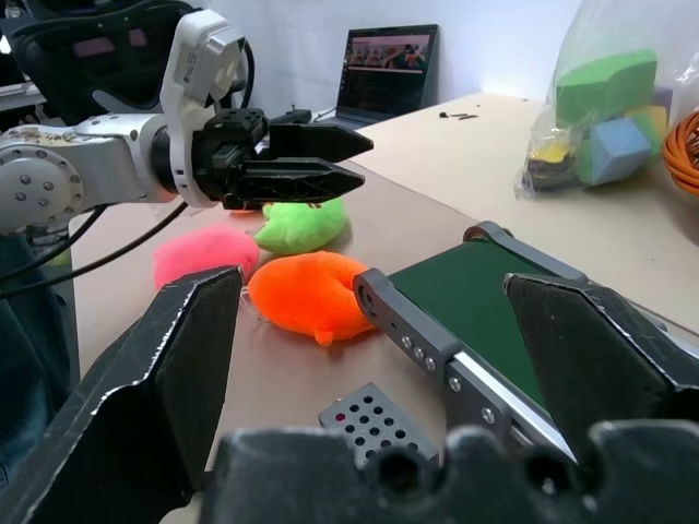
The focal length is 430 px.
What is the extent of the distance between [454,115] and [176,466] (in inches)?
34.29

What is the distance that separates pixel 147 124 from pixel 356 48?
88.5 cm

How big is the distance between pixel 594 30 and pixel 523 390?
0.393 meters

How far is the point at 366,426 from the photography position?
23.6 centimetres

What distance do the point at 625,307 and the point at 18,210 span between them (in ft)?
1.110

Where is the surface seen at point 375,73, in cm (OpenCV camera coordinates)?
(7.3, -44.1, 101.2)

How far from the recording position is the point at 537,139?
1.526 ft

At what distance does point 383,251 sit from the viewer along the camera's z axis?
0.432 metres

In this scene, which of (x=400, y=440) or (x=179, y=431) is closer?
(x=179, y=431)

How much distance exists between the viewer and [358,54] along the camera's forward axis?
3.428ft

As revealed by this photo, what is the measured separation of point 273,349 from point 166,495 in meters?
0.273

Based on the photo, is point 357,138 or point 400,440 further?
point 357,138

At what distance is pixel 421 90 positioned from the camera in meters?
0.918

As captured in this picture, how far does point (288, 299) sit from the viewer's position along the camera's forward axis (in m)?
0.324

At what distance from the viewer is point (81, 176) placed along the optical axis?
290 mm

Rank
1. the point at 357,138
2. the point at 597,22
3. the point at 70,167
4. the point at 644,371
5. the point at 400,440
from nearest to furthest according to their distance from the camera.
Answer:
1. the point at 644,371
2. the point at 400,440
3. the point at 70,167
4. the point at 357,138
5. the point at 597,22

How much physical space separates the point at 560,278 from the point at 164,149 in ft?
0.905

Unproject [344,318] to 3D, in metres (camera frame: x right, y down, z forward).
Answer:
(0.000, 0.042, 0.315)

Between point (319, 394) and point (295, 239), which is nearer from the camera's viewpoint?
point (319, 394)

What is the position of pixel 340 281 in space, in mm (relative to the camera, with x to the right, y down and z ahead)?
(-3, 16, 337)

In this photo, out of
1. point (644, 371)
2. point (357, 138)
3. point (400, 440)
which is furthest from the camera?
point (357, 138)

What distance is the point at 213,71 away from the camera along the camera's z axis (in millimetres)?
251

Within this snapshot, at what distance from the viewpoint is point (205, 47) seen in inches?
9.54
